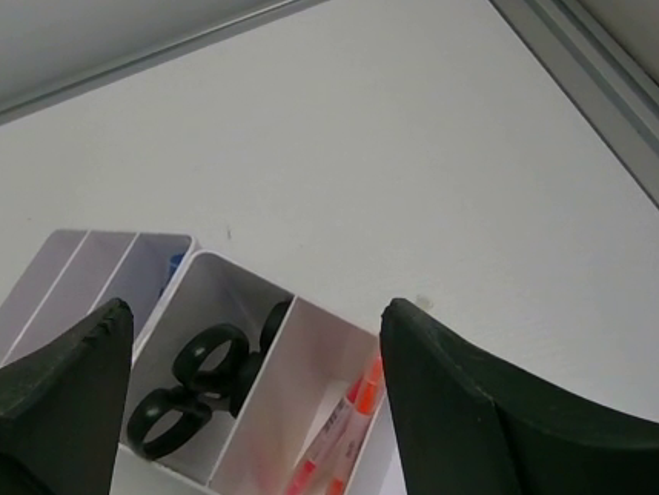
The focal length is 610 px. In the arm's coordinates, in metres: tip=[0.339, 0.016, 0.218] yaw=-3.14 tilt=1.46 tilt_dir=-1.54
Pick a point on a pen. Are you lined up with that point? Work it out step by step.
Pen: at (329, 434)
Spot straight below the gripper: (350, 465)
Error right in the picture ≈ -0.008 m
Error up in the picture ≈ 0.015 m
Picture right, in the arm's axes = (cos(yaw), sin(yaw)) = (cos(-3.14), sin(-3.14)) = (-1.000, -0.002)
Picture up, in the arm's axes = (-sin(yaw), cos(yaw)) = (0.002, -1.000)
Move = error right × picture right + error up × picture up = -0.008 × (-1.000, -0.002) + 0.015 × (0.002, -1.000) = (0.008, -0.015) m
New position = tip + move = (0.339, 0.016) + (0.008, -0.015) = (0.347, 0.001) m
Length of the move = √(0.008² + (-0.015)²) = 0.017 m
Lined up (within 0.02 m)? 0.017 < 0.02, so yes
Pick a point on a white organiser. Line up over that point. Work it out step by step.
White organiser: at (237, 460)
Spot straight below the gripper: (350, 465)
Error right in the picture ≈ -0.045 m
Error up in the picture ≈ -0.001 m
Picture right, in the arm's axes = (cos(yaw), sin(yaw)) = (cos(-3.14), sin(-3.14)) = (-1.000, -0.002)
Picture up, in the arm's axes = (-sin(yaw), cos(yaw)) = (0.002, -1.000)
Move = error right × picture right + error up × picture up = -0.045 × (-1.000, -0.002) + (-0.001) × (0.002, -1.000) = (0.045, 0.001) m
New position = tip + move = (0.339, 0.016) + (0.045, 0.001) = (0.384, 0.017) m
Length of the move = √(0.045² + 0.001²) = 0.045 m
Lined up to begin with (within 0.02 m)? 0.045 ≥ 0.02, so no
